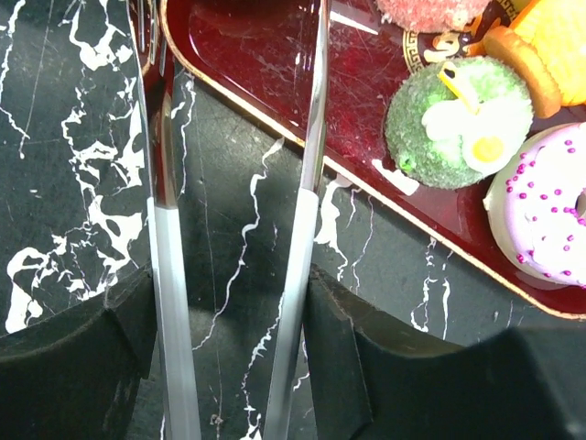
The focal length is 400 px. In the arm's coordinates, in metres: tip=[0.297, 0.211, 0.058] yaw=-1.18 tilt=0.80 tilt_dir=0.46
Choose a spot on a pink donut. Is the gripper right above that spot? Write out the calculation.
Pink donut: pixel (561, 201)
Where the gripper would land: (239, 253)
Error right in the image ≈ 0.130 m
Error up in the image ≈ 0.026 m
Image right, in the arm's axes = (cos(yaw), sin(yaw)) = (cos(-1.18), sin(-1.18)) = (0.381, -0.925)
Image up, in the arm's axes = (-sin(yaw), cos(yaw)) = (0.925, 0.381)
Move = error right × image right + error up × image up = 0.130 × (0.381, -0.925) + 0.026 × (0.925, 0.381) = (0.074, -0.110) m
Target = tip + move = (0.297, 0.211) + (0.074, -0.110) = (0.371, 0.101) m
Length of the move = √(0.074² + (-0.110)²) = 0.133 m
Lined up (within 0.02 m)? 0.133 ≥ 0.02, so no
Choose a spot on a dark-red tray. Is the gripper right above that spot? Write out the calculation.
Dark-red tray: pixel (240, 40)
Where the gripper would land: (239, 253)
Error right in the image ≈ 0.001 m
Error up in the image ≈ 0.098 m
Image right, in the arm's axes = (cos(yaw), sin(yaw)) = (cos(-1.18), sin(-1.18)) = (0.381, -0.925)
Image up, in the arm's axes = (-sin(yaw), cos(yaw)) = (0.925, 0.381)
Move = error right × image right + error up × image up = 0.001 × (0.381, -0.925) + 0.098 × (0.925, 0.381) = (0.091, 0.036) m
Target = tip + move = (0.297, 0.211) + (0.091, 0.036) = (0.388, 0.247) m
Length of the move = √(0.091² + 0.036²) = 0.098 m
Lined up (within 0.02 m)? 0.098 ≥ 0.02, so no
